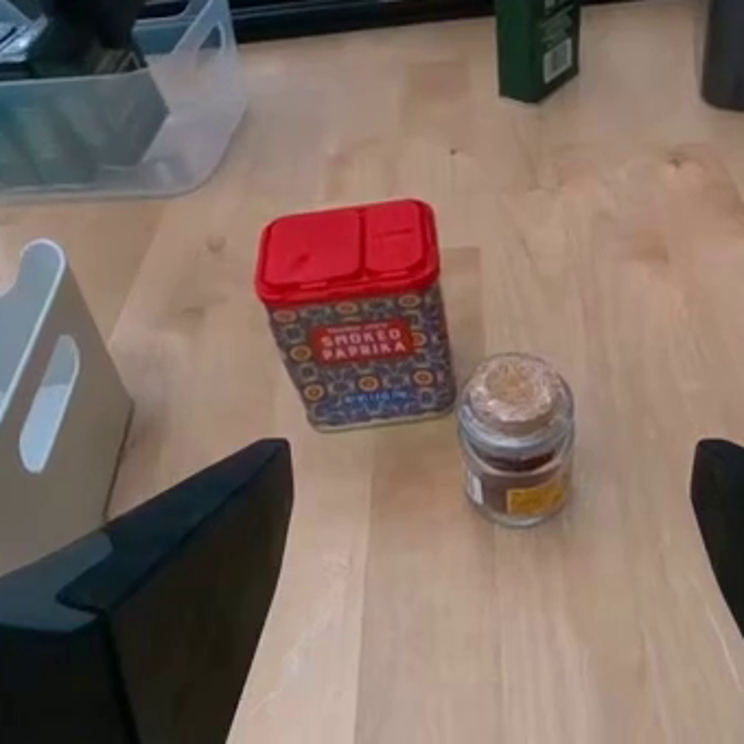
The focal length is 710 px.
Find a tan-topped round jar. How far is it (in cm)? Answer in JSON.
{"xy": [513, 438], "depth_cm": 22.6}
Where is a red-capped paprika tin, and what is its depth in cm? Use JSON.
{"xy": [351, 305], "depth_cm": 25.1}
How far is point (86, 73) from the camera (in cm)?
39.7
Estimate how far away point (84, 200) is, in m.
0.447
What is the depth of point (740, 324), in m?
0.314
